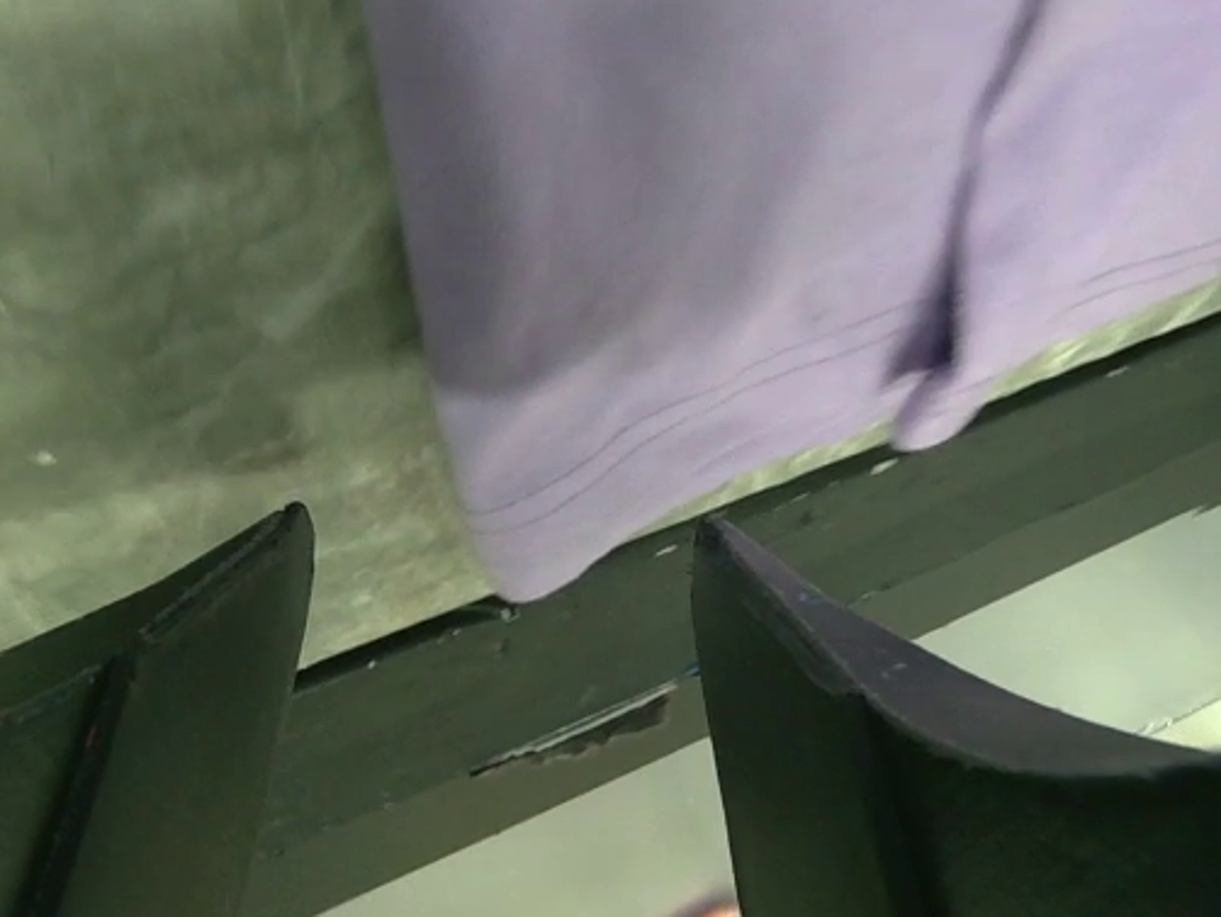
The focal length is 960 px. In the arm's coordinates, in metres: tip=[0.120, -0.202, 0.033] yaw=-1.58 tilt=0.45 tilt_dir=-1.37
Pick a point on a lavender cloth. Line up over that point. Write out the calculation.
Lavender cloth: pixel (786, 130)
Going straight down, the gripper lands at: (439, 425)
Offset right in the picture: about 0.064 m
Offset up in the picture: about 0.043 m
Picture right, in the arm's axes = (cos(yaw), sin(yaw)) = (cos(-1.58), sin(-1.58)) = (-0.009, -1.000)
Picture up, in the arm's axes = (-sin(yaw), cos(yaw)) = (1.000, -0.009)
Move = offset right * picture right + offset up * picture up = 0.064 * (-0.009, -1.000) + 0.043 * (1.000, -0.009) = (0.042, -0.064) m
Target = tip + move = (0.120, -0.202) + (0.042, -0.064) = (0.162, -0.266) m
Distance to move = sqrt(0.042^2 + (-0.064)^2) = 0.077 m
Already lined up (within 0.02 m)? 0.077 >= 0.02, so no
